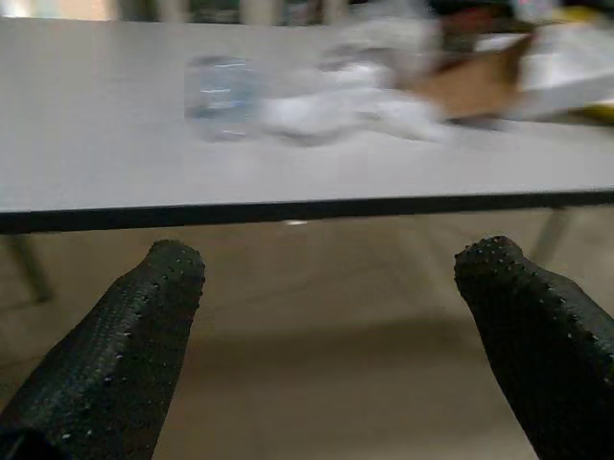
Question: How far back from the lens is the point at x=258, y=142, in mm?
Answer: 294 mm

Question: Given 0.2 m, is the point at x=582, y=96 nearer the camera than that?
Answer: no

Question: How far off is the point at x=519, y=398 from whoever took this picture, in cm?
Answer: 7.6 cm

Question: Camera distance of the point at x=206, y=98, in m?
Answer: 0.307 m

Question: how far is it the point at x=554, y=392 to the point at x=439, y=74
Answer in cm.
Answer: 39.9 cm

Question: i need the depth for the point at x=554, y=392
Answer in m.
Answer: 0.067 m

